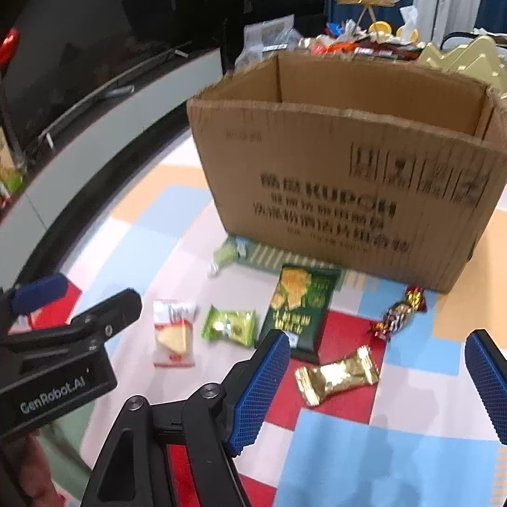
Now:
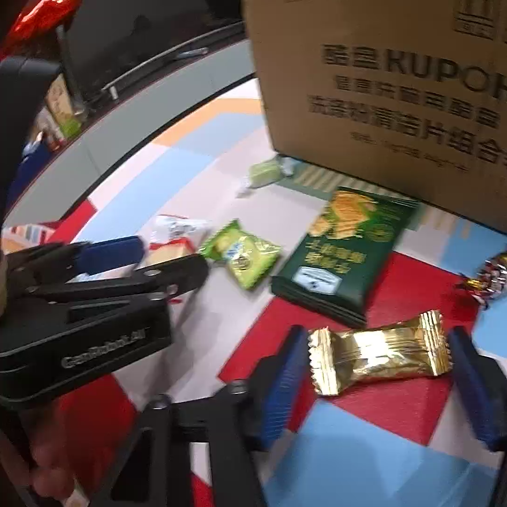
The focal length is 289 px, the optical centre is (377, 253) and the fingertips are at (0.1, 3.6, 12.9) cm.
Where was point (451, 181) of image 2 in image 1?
[359, 257]
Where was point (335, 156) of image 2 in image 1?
[275, 239]
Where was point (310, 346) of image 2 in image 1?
[296, 379]
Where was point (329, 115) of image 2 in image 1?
[269, 216]
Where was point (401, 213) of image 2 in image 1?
[328, 282]
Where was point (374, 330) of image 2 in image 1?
[329, 364]
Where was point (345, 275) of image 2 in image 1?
[301, 333]
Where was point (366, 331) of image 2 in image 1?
[323, 365]
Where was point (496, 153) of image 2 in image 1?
[385, 242]
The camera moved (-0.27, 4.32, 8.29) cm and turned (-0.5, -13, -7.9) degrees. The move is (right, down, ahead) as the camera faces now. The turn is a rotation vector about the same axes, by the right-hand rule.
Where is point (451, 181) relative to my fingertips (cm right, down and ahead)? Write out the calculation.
In image 1: (359, 257)
Lens distortion: small
Without the rotation = (359, 257) rotated by (0.5, 13, 7.9) degrees = (425, 257)
Disparity in y = 257 - 181 = 76 px
Pixels from centre = 257 - 253 = 4 px
Depth = (focal length * move down - pixels from centre * move ahead) / disparity = (289 * 4.32 - 4 * 8.29) / 76 = (1248.48 - 33.16) / 76 = 1215.32 / 76 = 16.0 cm
Right of the camera ~ 4.3 cm
Down from the camera ~ -4.2 cm
Offset = (right, down, depth) - fingertips = (4.3, -4.2, 16.0) - (0.1, 3.6, 12.9) = (4.2, -7.8, 3.1) cm
Between the fingers? no
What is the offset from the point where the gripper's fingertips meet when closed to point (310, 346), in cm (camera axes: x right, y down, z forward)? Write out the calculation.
In image 1: (296, 379)
Lens distortion: too large to triangulate
Depth by eye ~ 11.4 cm
Right of the camera ~ -2.8 cm
Down from the camera ~ 3.9 cm
Offset = (right, down, depth) - fingertips = (-2.8, 3.9, 11.4) - (0.1, 3.6, 12.9) = (-2.9, 0.3, -1.5) cm
Between the fingers? maybe
